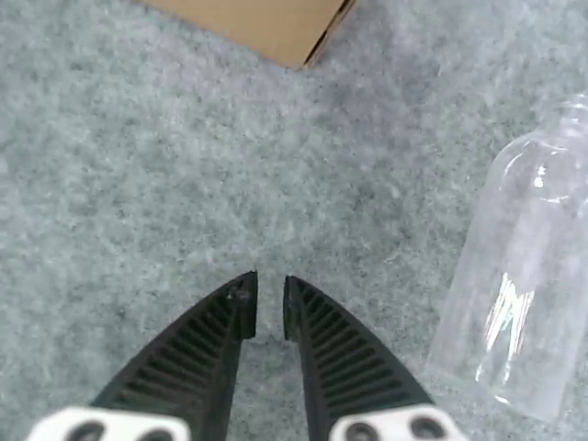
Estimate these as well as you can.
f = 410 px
camera range to pixel (464, 166) (millimeters): 164
pixel (458, 276) camera distance (millimeters): 160
pixel (25, 246) depth estimate (millimeters): 125
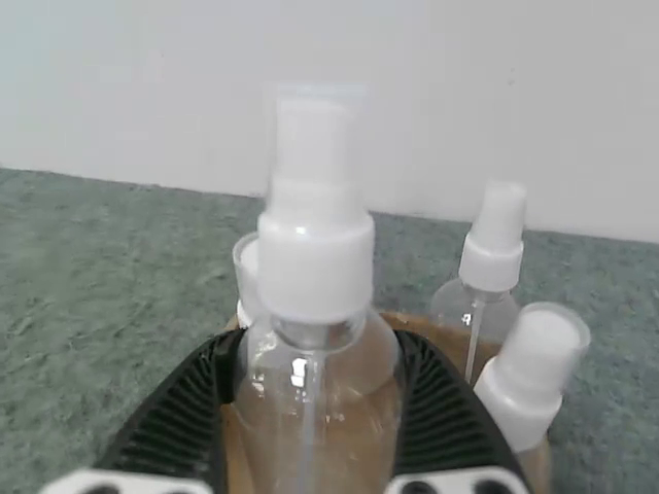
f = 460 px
camera range to pixel (102, 15) (millimeters): 369
pixel (186, 256) camera distance (millimeters): 360
pixel (465, 422) depth estimate (millimeters): 93
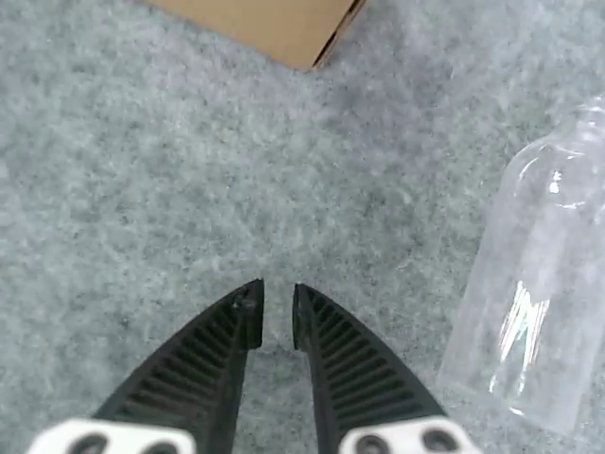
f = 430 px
camera range to pixel (344, 251) (millimeters): 149
pixel (248, 280) camera distance (millimeters): 140
pixel (494, 78) depth estimate (millimeters): 169
